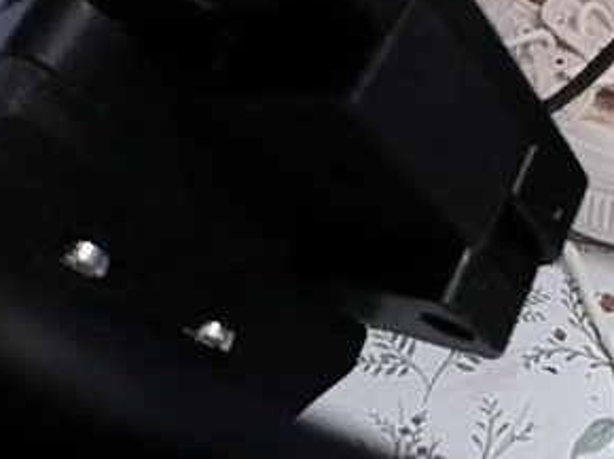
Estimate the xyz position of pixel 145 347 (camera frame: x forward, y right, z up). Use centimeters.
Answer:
(9.0, -2.1, -1.5)

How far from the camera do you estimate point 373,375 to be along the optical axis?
26.3 cm

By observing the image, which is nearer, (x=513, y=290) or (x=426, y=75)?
(x=426, y=75)

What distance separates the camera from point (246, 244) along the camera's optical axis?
89 mm

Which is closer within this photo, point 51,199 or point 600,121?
point 51,199

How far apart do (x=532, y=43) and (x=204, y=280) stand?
0.327 m

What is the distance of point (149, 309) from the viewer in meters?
0.086

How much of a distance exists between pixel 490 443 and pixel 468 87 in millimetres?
192

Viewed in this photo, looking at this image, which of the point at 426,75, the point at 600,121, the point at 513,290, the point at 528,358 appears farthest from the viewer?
the point at 600,121

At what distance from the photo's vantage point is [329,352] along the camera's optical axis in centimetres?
10.1

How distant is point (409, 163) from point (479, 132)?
11mm

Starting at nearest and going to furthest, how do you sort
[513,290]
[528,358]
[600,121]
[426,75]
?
[426,75], [513,290], [528,358], [600,121]

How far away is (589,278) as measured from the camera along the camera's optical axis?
0.300 meters

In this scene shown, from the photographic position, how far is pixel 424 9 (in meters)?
0.066

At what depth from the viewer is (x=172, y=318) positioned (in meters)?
0.088

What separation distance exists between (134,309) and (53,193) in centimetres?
1.9

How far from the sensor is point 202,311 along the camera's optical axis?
0.294 ft

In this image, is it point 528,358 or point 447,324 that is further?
point 528,358

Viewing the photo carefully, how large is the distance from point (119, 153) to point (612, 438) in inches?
8.60

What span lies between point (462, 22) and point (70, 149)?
0.138 feet

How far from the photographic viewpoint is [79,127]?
0.241 ft

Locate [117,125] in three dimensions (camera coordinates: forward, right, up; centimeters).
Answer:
(7.6, -2.1, 1.1)

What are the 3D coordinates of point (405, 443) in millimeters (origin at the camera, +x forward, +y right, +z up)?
(238, 33, -73)
